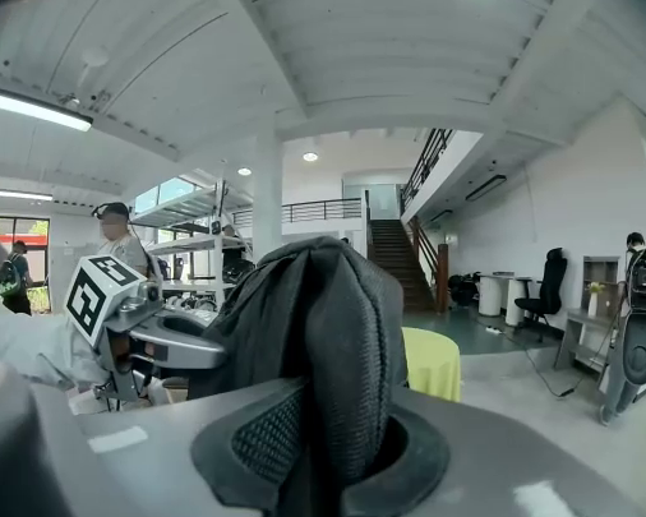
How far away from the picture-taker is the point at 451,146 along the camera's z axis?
2.41 metres

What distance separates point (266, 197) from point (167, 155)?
5.881 ft

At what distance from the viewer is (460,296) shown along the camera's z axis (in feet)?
11.73

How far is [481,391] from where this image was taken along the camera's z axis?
3.981 ft

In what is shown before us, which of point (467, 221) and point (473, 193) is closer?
point (473, 193)

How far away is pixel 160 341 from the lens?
0.15 m

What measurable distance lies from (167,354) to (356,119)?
2.22m

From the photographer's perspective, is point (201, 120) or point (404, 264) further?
point (404, 264)

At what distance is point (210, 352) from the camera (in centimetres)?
16.0

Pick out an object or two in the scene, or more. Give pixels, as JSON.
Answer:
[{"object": "bag", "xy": [326, 326]}]

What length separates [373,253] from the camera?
11.961 feet

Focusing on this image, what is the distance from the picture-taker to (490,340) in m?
1.76

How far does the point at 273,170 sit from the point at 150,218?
1669 mm

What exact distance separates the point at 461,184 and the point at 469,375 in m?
3.59

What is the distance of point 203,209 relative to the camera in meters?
1.95

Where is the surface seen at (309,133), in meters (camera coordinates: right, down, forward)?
(-0.148, -1.387, 1.968)

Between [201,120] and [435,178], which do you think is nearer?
[201,120]

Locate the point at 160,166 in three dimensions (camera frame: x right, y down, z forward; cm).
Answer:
(-235.3, -140.1, 222.7)
